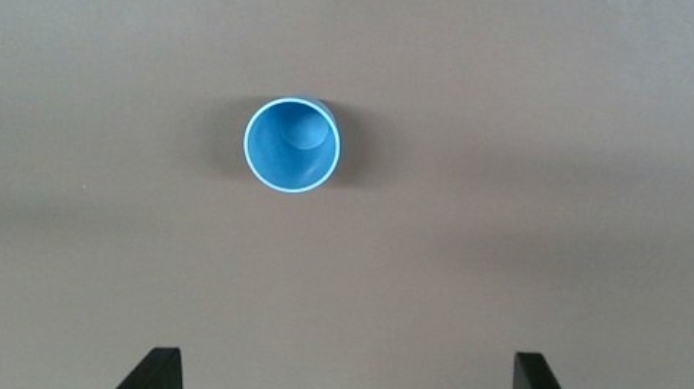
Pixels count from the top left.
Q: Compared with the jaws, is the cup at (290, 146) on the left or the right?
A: Left.
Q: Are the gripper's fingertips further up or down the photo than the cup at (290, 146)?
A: Down.
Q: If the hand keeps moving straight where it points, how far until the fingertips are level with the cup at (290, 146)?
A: Roughly 39.8 centimeters.
